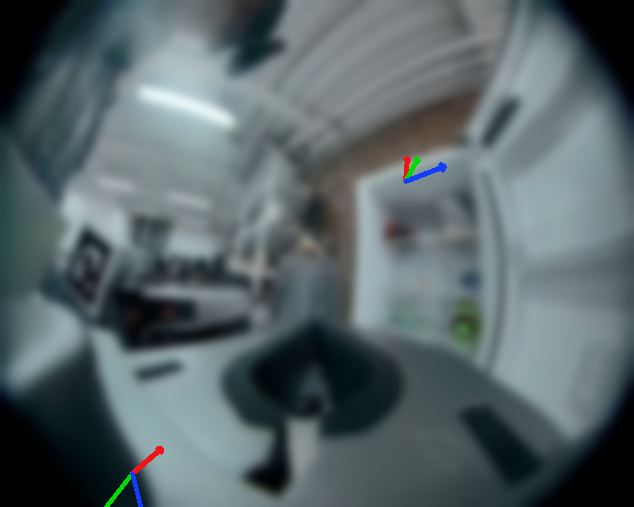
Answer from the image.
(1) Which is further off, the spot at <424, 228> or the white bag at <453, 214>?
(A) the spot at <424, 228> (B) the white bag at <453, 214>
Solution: A
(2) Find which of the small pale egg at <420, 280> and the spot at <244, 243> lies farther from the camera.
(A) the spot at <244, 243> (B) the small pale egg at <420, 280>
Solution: A
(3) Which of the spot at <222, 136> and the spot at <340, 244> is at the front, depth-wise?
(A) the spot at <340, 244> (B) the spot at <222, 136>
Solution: A
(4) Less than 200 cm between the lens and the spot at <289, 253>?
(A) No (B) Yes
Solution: B
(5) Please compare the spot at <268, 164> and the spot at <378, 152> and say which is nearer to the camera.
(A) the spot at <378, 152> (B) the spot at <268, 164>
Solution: A
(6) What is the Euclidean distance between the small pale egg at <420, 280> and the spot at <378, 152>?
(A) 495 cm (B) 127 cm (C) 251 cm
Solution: B
